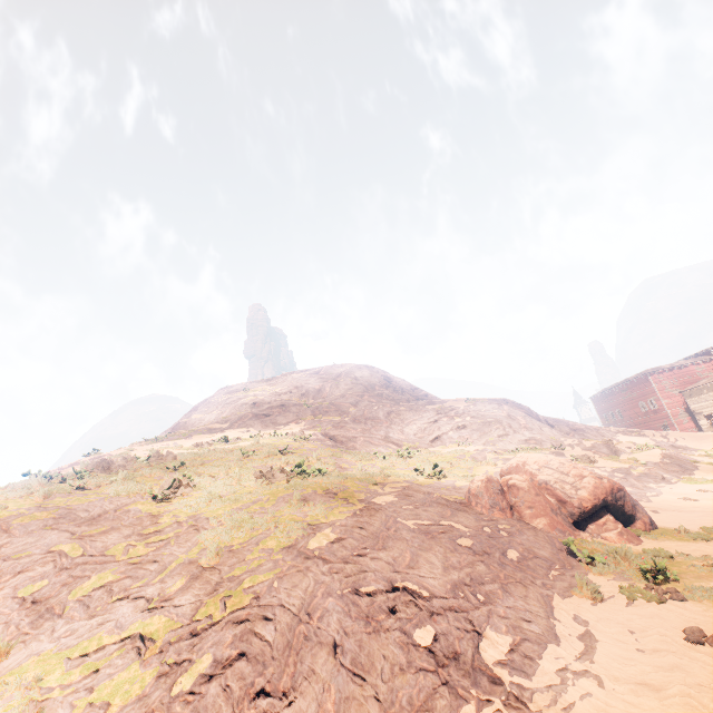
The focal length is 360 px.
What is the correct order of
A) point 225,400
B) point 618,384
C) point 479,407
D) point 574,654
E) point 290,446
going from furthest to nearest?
point 618,384 > point 225,400 > point 479,407 > point 290,446 > point 574,654

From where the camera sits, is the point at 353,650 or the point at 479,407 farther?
the point at 479,407

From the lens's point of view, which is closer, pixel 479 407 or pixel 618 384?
pixel 479 407

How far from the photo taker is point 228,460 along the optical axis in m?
14.7

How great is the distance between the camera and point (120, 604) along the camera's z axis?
604cm

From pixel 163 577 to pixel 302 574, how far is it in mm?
2621

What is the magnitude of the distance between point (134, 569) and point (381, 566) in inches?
189

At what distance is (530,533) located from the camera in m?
9.61

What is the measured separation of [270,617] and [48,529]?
6.13 m

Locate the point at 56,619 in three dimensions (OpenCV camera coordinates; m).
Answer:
(-4.93, 4.33, 5.86)

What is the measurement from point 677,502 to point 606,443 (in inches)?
537

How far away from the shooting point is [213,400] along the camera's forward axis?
158 ft

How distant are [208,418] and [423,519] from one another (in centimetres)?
3270

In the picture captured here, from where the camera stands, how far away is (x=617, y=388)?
205 feet

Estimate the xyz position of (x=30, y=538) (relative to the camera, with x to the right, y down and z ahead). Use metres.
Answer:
(-7.05, 3.94, 7.71)

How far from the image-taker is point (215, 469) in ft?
43.2

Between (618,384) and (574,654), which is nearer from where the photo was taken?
(574,654)

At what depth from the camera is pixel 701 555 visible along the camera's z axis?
29.0ft

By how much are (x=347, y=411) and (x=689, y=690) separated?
1221 inches

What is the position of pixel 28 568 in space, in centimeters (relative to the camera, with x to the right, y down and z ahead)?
(-630, 408, 685)

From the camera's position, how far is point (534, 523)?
33.5 feet

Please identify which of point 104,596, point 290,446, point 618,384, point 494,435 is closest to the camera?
point 104,596

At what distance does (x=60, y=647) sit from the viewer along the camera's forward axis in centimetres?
532
